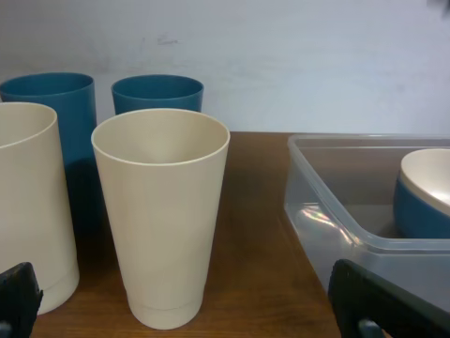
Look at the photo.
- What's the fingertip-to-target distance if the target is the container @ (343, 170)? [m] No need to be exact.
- I'd put it at 0.36 m.
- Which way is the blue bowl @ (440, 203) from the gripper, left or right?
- Right!
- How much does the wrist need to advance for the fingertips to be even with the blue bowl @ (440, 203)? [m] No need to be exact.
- Around 0.17 m to go.
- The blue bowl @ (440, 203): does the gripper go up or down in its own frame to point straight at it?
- In the gripper's own frame, pointing straight at the blue bowl @ (440, 203) requires the gripper to move down.
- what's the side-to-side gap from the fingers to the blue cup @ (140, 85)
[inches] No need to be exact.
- It comes to 2 in to the left.
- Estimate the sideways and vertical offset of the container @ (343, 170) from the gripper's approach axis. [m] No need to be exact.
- It's 0.20 m to the right and 0.10 m down.
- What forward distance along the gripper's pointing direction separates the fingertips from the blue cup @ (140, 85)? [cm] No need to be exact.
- Roughly 26 cm ahead of the tips.
